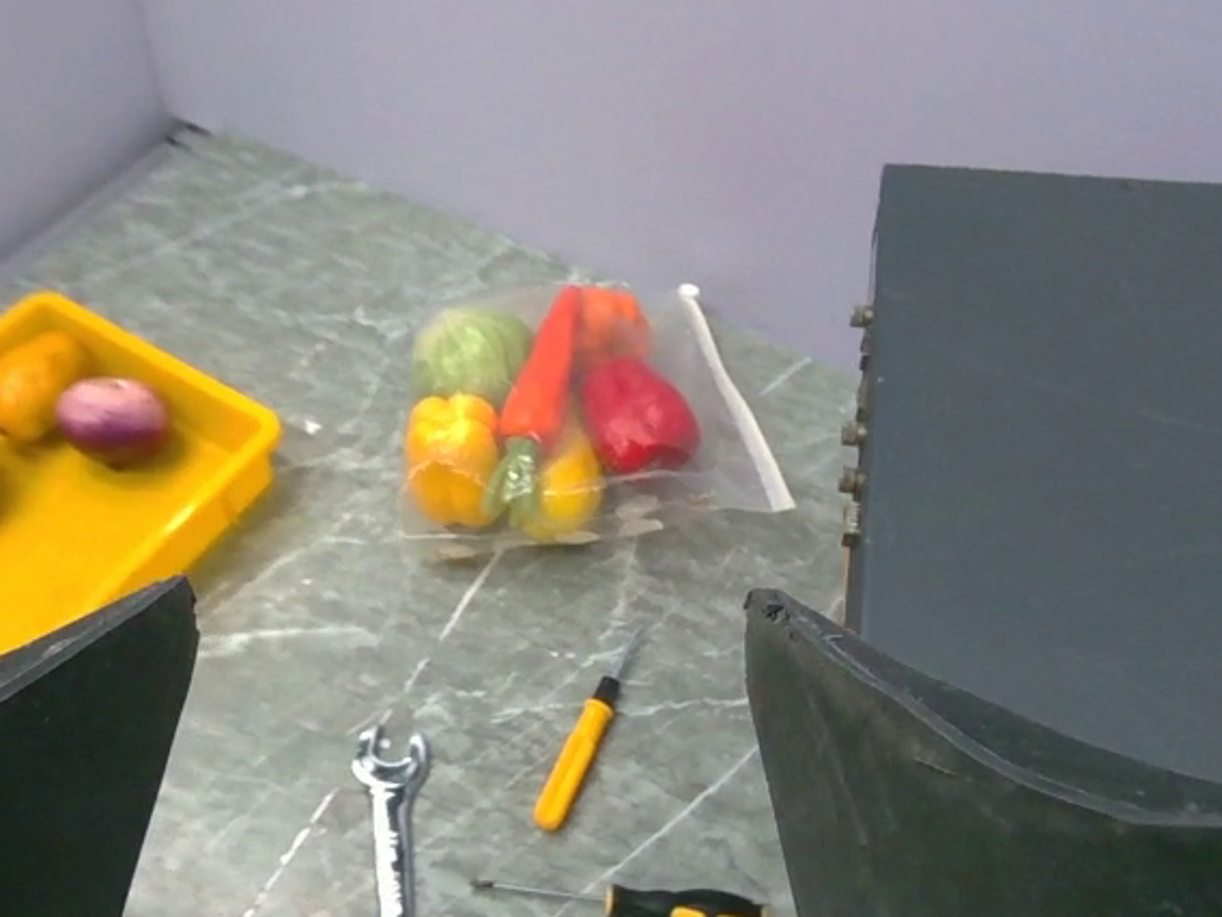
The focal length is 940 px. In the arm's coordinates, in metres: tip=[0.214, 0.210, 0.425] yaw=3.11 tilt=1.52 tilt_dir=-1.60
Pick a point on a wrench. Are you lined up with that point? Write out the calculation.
Wrench: at (386, 855)
Spot straight below the gripper: below the picture
Gap right in the picture ≈ -0.065 m
Gap up in the picture ≈ 0.076 m
Picture right, in the arm's axes = (cos(yaw), sin(yaw)) = (cos(3.11), sin(3.11)) = (-1.000, 0.032)
Picture up, in the arm's axes = (-sin(yaw), cos(yaw)) = (-0.032, -1.000)
Move = gap right × picture right + gap up × picture up = -0.065 × (-1.000, 0.032) + 0.076 × (-0.032, -1.000) = (0.063, -0.078) m
Target = tip + move = (0.214, 0.210) + (0.063, -0.078) = (0.277, 0.132) m
Length of the move = √(0.063² + (-0.078)²) = 0.100 m
Lined up (within 0.02 m)? 0.100 ≥ 0.02, so no
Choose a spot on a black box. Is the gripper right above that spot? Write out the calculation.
Black box: at (1117, 450)
Spot straight below the gripper: below the picture
Gap right in the picture ≈ 0.213 m
Gap up in the picture ≈ 0.127 m
Picture right, in the arm's axes = (cos(yaw), sin(yaw)) = (cos(3.11), sin(3.11)) = (-1.000, 0.032)
Picture up, in the arm's axes = (-sin(yaw), cos(yaw)) = (-0.032, -1.000)
Move = gap right × picture right + gap up × picture up = 0.213 × (-1.000, 0.032) + 0.127 × (-0.032, -1.000) = (-0.217, -0.120) m
Target = tip + move = (0.214, 0.210) + (-0.217, -0.120) = (-0.003, 0.090) m
Length of the move = √((-0.217)² + (-0.120)²) = 0.248 m
Lined up (within 0.02 m)? 0.248 ≥ 0.02, so no
